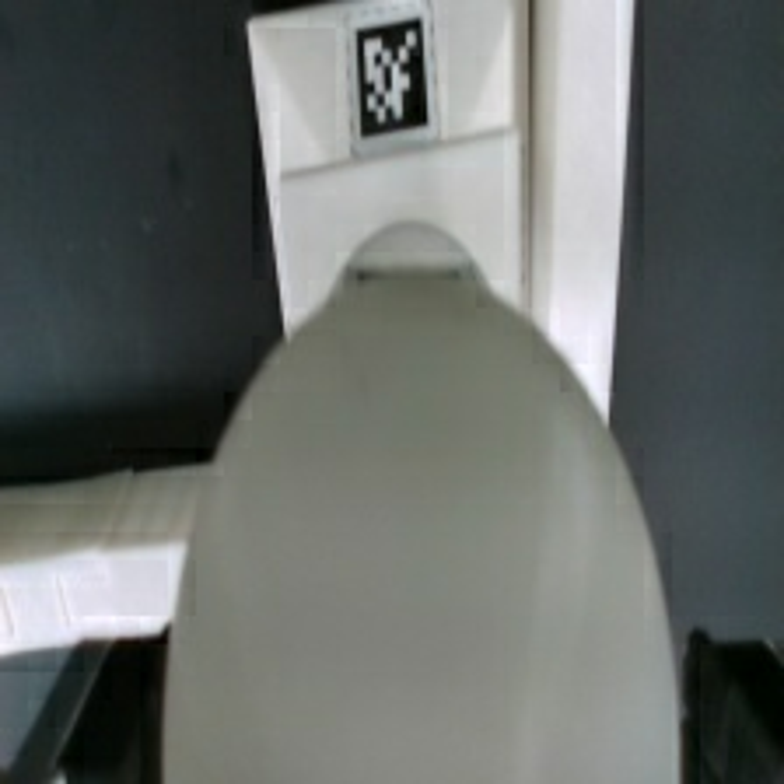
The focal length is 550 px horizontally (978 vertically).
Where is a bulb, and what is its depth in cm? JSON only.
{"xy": [435, 526], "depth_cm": 6.5}
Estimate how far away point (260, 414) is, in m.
0.068
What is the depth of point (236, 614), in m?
0.064
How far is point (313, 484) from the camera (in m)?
0.065
